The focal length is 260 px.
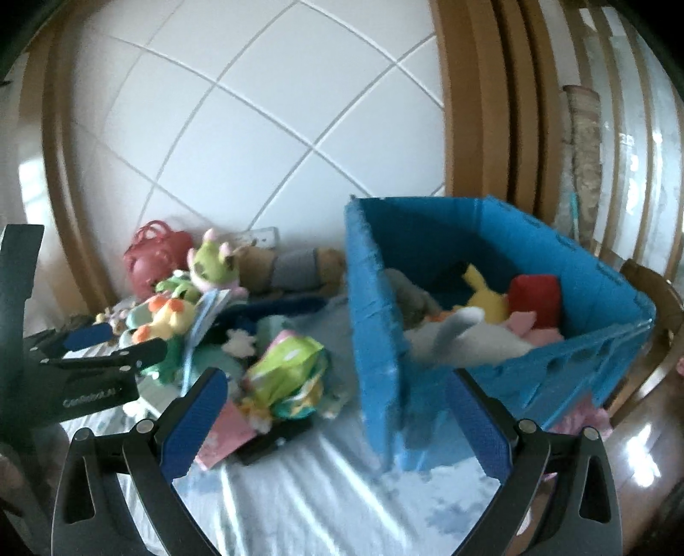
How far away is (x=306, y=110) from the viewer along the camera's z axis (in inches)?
27.02

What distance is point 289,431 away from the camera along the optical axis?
15.87 inches

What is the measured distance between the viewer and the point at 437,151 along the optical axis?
0.768 m

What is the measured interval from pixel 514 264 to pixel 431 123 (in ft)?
1.806

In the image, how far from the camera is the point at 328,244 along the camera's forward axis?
931 millimetres

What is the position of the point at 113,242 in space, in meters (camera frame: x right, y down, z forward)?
(-0.986, -0.217, 0.838)

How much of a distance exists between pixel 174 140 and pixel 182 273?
1.584 feet

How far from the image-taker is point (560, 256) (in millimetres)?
353

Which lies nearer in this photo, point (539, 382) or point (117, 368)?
point (117, 368)

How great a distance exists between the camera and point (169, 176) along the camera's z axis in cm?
74.6

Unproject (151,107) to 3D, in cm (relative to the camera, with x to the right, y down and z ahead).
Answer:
(-66.9, -66.4, 59.2)

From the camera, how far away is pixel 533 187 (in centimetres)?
68.1

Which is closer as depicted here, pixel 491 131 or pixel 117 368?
pixel 117 368

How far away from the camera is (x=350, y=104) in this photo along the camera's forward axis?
684mm

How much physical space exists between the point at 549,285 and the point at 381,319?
1.185 ft

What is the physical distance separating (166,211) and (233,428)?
32.84 inches

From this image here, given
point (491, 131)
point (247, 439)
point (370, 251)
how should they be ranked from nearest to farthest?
point (370, 251), point (247, 439), point (491, 131)
